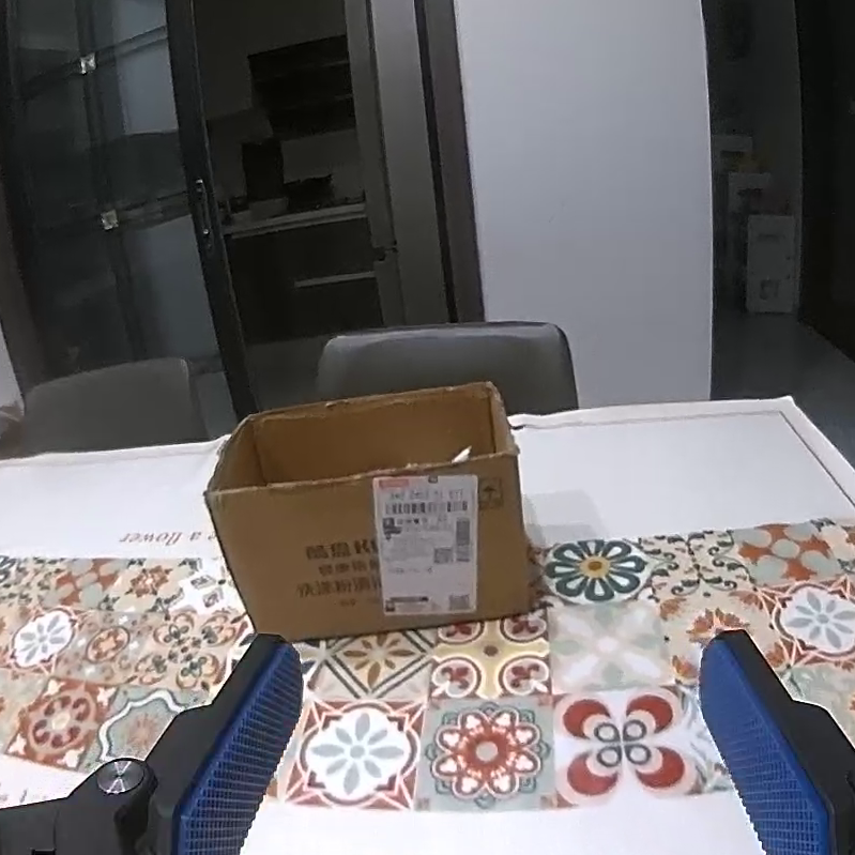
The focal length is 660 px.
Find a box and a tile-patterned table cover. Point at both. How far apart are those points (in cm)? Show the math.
Box: pixel (361, 516), depth ≈ 46.2 cm
Tile-patterned table cover: pixel (58, 660), depth ≈ 49.6 cm
Gap across the image ≈ 34.5 cm
Depth gap = 49.6 − 46.2 = 3.4 cm
Total distance = √(gap across the image² + depth gap²) = √(34.5² + 3.4²) = 34.7 cm
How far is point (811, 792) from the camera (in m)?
0.073
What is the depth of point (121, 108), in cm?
144.7
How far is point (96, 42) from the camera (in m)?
1.340
